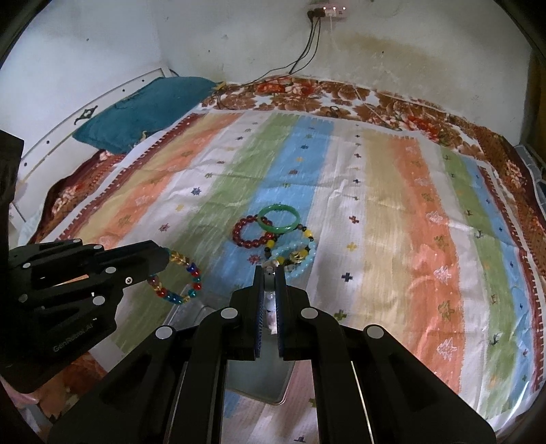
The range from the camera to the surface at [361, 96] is 71 centimetres.
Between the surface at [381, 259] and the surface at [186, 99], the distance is 96 centimetres.
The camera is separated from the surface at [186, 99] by 77 centimetres.
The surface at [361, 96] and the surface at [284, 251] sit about 78 centimetres from each other.
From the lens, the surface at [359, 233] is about 33 centimetres away.
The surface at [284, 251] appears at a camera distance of 32 centimetres.
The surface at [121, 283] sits 9 centimetres from the camera.
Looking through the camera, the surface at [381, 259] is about 30 centimetres away.
